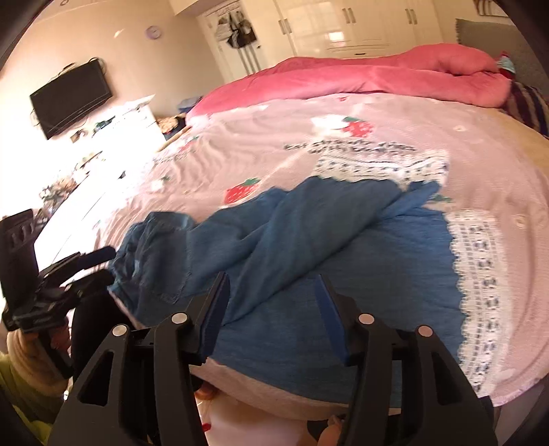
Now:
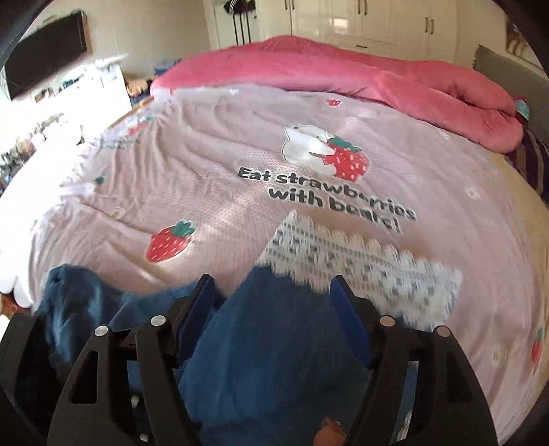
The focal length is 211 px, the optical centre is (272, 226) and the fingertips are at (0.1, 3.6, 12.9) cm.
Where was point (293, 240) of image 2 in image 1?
[329, 163]
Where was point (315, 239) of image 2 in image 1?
[344, 160]
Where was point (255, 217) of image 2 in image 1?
[301, 163]
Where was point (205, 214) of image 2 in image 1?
[267, 170]
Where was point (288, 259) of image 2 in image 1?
[328, 171]
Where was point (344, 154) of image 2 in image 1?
[356, 124]
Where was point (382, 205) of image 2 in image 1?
[388, 145]
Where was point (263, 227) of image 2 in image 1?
[308, 166]
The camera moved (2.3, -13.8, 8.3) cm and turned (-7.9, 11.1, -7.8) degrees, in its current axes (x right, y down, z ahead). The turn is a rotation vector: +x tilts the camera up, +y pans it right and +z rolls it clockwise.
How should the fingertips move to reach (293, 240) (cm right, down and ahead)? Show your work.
Same point in image 1: (329, 163)
Lens distortion: small
With the camera's turn undone = (329, 163) rotated by (7.9, -11.1, 7.8) degrees = (299, 139)
Disparity in y = 139 − 240 = -101 px
Pixels from centre = 139 − 226 = -87 px
Depth = (focal length × move down − pixels from centre × move ahead) / disparity = (211 × (-13.8) − (-87) × 8.3) / (-101) = (-2911.8 − (-722.1)) / (-101) = -2189.7 / (-101) = 21.7 cm
Right of the camera = (x − centre x) × depth / focal length = (293 − 272) × 21.7 / 211 = 2.2 cm
Down from the camera = (y − centre y) × depth / focal length = (240 − 226) × 21.7 / 211 = 1.4 cm
Offset = (right, down, depth) − fingertips = (2.2, 1.4, 21.7) − (0.1, 3.6, 12.9) = (2.1, -2.2, 8.8) cm
Between the fingers? no
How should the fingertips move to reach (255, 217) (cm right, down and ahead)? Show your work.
Same point in image 1: (301, 163)
Lens distortion: small
With the camera's turn undone = (301, 163) rotated by (7.9, -11.1, 7.8) degrees = (271, 133)
Disparity in y = 133 − 217 = -84 px
Pixels from centre = 133 − 226 = -93 px
Depth = (focal length × move down − pixels from centre × move ahead) / disparity = (211 × (-13.8) − (-93) × 8.3) / (-84) = (-2911.8 − (-771.9)) / (-84) = -2139.9 / (-84) = 25.5 cm
Right of the camera = (x − centre x) × depth / focal length = (255 − 272) × 25.5 / 211 = -2.1 cm
Down from the camera = (y − centre y) × depth / focal length = (217 − 226) × 25.5 / 211 = -1.1 cm
Offset = (right, down, depth) − fingertips = (-2.1, -1.1, 25.5) − (0.1, 3.6, 12.9) = (-2.2, -4.7, 12.6) cm
Between the fingers? no
